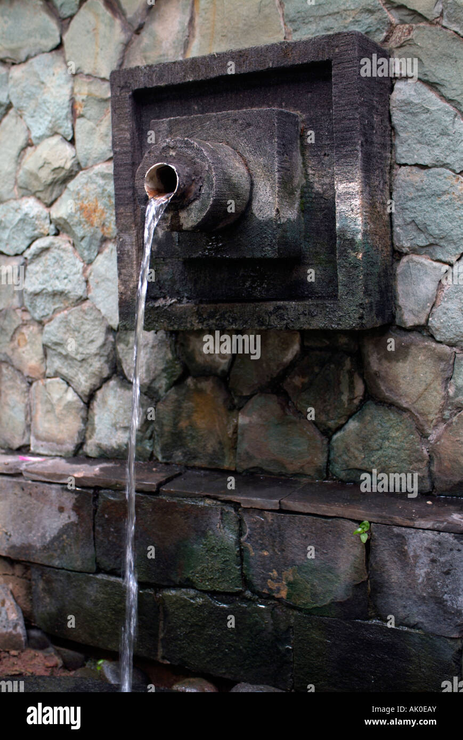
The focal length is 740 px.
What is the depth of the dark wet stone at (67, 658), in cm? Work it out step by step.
Edge pixels: (53, 649), (85, 658)
Physical size ~ 15.2 cm
Size in pixels = sqrt((85 - 53)**2 + (658 - 649)**2) = 33 px
Distance from the camera = focal length * physical size / size in pixels = 740 * 15.2 / 33 = 340.8 cm
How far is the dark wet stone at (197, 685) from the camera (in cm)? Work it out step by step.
Edge pixels: (171, 688), (217, 688)
Physical size ~ 18.8 cm
Size in pixels = 217 - 171 = 46 px
Distance from the camera = focal length * physical size / size in pixels = 740 * 18.8 / 46 = 302.4 cm
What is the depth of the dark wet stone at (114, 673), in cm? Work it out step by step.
Edge pixels: (96, 666), (146, 685)
Physical size ~ 23.6 cm
Size in pixels = sqrt((146 - 96)**2 + (685 - 666)**2) = 53 px
Distance from the camera = focal length * physical size / size in pixels = 740 * 23.6 / 53 = 329.5 cm
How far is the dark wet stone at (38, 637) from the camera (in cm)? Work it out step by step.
Edge pixels: (27, 641), (50, 641)
Physical size ~ 10.9 cm
Size in pixels = 50 - 27 = 23 px
Distance from the camera = focal length * physical size / size in pixels = 740 * 10.9 / 23 = 350.7 cm
